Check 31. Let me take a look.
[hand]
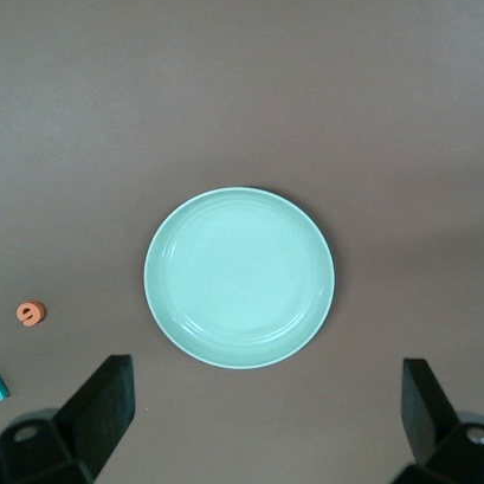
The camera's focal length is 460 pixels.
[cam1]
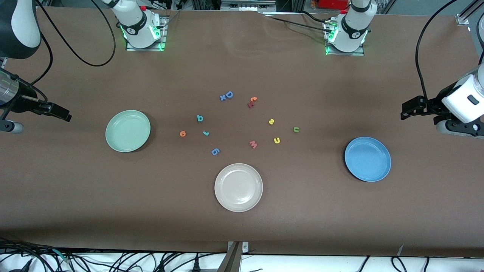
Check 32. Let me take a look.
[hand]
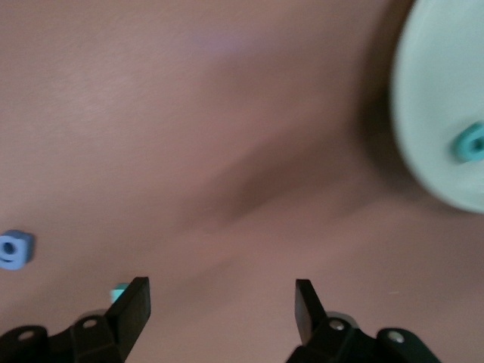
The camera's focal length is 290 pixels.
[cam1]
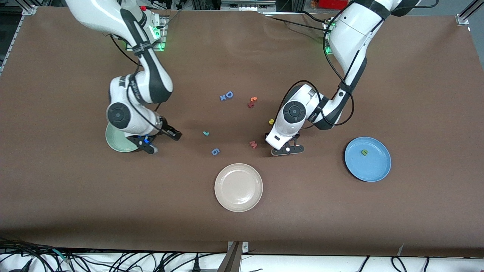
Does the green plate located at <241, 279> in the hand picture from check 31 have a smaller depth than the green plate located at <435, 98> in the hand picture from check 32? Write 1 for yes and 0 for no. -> 0
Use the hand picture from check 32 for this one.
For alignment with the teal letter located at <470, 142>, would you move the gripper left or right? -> right
